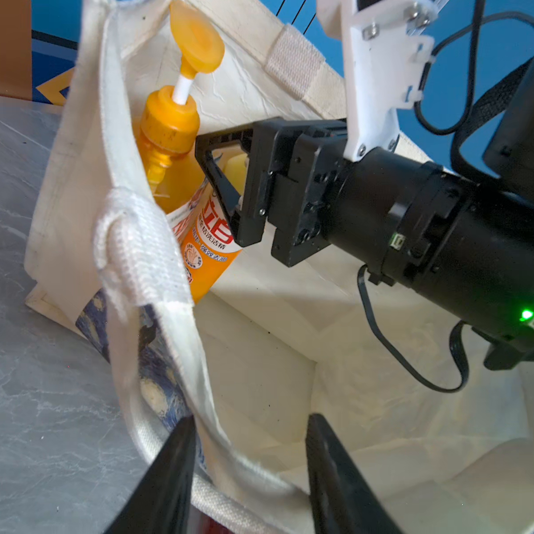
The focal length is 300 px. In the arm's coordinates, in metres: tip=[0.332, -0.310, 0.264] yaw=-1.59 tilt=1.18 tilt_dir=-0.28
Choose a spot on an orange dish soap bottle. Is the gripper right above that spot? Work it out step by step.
Orange dish soap bottle: pixel (210, 249)
Spot straight below the gripper: (105, 475)
Gap right in the image ≈ 0.016 m
Gap up in the image ≈ 0.140 m
Image right, in the arm's axes = (cos(yaw), sin(yaw)) = (cos(-1.59), sin(-1.59)) = (-0.019, -1.000)
Image up, in the arm's axes = (-sin(yaw), cos(yaw)) = (1.000, -0.019)
Move = gap right × image right + gap up × image up = 0.016 × (-0.019, -1.000) + 0.140 × (1.000, -0.019) = (0.140, -0.019) m
Goal = tip + move = (0.332, -0.310) + (0.140, -0.019) = (0.472, -0.329) m
Length of the move = √(0.140² + (-0.019)²) = 0.141 m
Lined up (within 0.02 m)? 0.141 ≥ 0.02, so no
